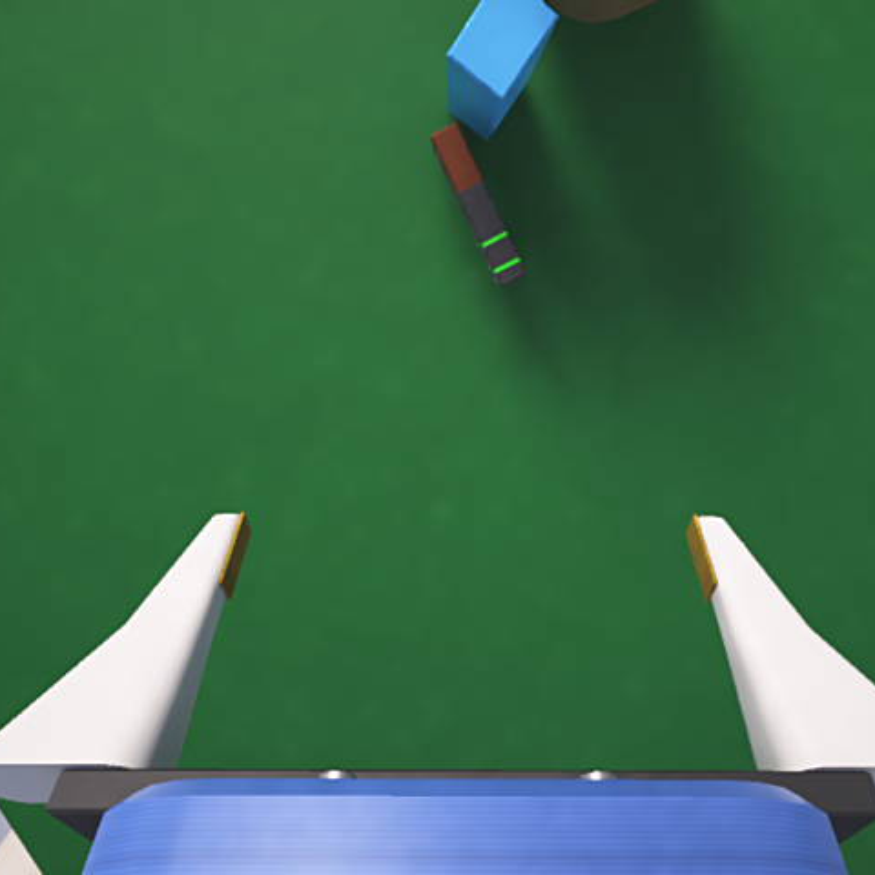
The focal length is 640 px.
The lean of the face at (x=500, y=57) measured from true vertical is 90 deg.
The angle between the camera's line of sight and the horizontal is 73 deg.
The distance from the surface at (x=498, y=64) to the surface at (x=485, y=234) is 67 millimeters.
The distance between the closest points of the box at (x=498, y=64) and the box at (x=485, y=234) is 7 millimeters.
